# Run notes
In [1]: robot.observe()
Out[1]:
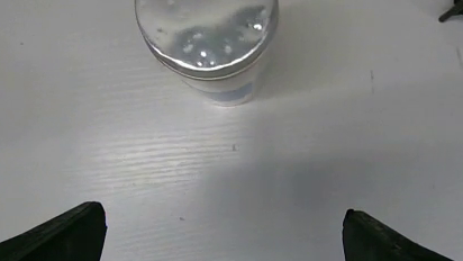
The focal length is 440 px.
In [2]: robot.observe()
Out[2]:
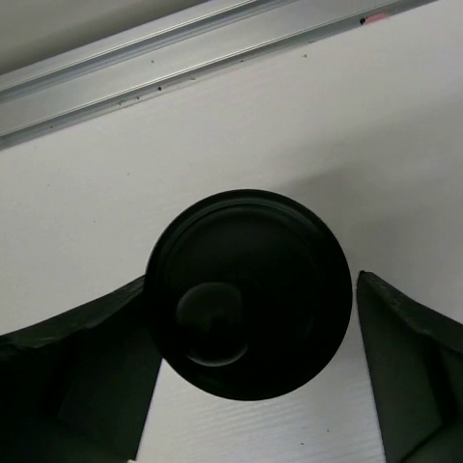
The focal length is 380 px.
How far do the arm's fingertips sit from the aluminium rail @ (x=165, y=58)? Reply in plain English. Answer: I estimate 16.0 cm.
